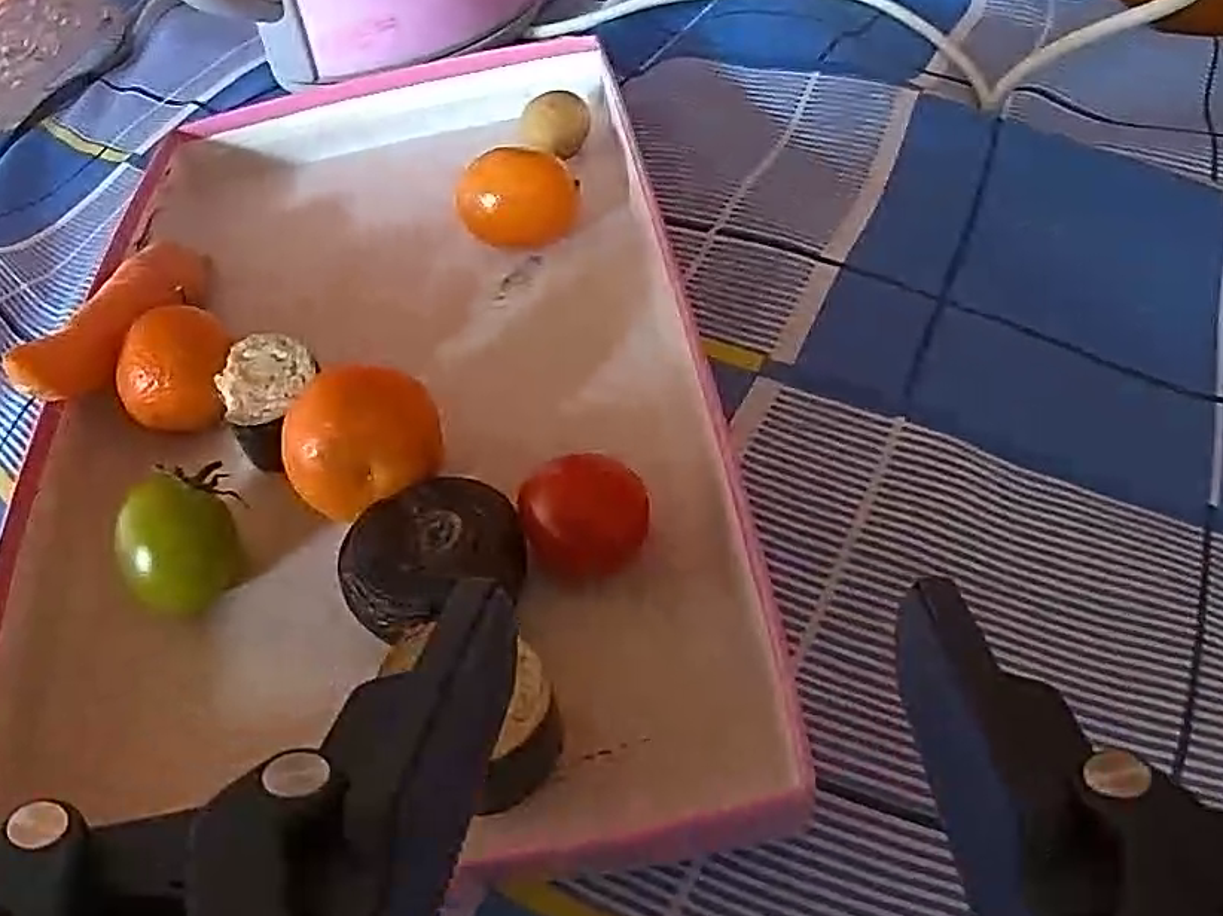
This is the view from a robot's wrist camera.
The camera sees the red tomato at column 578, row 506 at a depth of 196 mm.
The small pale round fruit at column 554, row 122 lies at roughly 318 mm from the camera.
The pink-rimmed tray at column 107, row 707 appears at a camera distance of 177 mm.
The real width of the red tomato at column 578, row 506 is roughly 28 mm.
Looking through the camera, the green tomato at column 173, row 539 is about 185 mm away.
